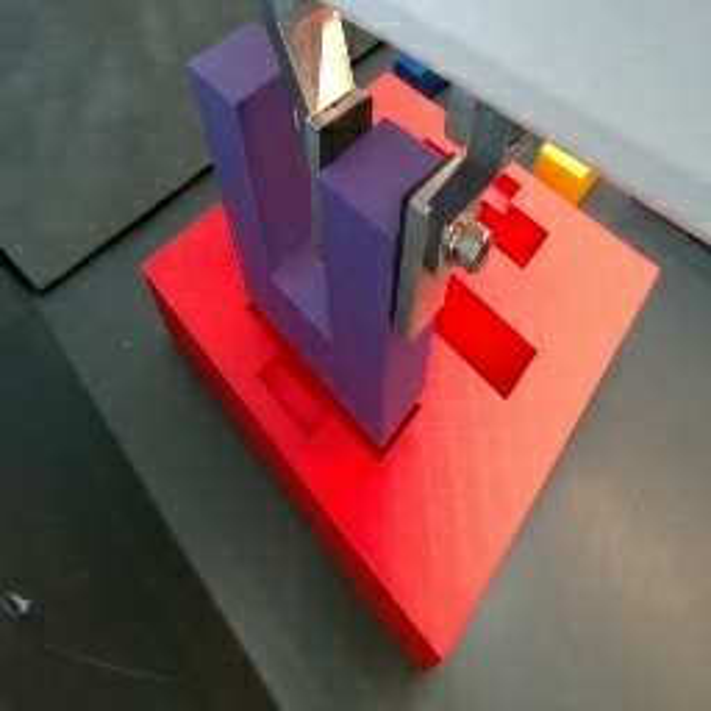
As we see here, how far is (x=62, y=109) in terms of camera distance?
1.027ft

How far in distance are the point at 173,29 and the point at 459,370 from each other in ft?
1.01

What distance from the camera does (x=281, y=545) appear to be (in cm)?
24.7

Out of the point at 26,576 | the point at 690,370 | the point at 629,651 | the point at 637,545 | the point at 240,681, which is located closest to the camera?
the point at 26,576

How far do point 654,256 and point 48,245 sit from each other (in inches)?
18.43

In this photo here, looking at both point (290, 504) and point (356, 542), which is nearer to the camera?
point (356, 542)

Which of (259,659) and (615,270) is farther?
(615,270)

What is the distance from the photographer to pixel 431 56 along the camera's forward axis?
0.08m

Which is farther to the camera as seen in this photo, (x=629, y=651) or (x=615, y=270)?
(x=615, y=270)

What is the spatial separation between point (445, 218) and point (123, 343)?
0.27 metres

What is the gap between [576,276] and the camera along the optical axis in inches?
10.49

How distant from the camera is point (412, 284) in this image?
0.391 feet

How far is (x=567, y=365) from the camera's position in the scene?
0.785 feet

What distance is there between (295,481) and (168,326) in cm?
13.2

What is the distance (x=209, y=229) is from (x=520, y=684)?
10.35 inches

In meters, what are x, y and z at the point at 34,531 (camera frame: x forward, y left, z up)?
(0.158, 0.114, -0.048)

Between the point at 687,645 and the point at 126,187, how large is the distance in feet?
1.41

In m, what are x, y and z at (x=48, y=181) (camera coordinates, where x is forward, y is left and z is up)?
(0.312, 0.216, 0.096)

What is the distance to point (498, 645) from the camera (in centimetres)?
22.8

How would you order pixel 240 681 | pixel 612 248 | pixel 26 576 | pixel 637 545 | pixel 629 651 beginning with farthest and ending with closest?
1. pixel 612 248
2. pixel 637 545
3. pixel 629 651
4. pixel 240 681
5. pixel 26 576

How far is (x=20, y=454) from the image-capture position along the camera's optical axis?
0.597ft

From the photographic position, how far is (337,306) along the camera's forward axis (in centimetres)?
15.8

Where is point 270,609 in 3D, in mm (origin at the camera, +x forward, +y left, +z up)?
(233, 41, -101)
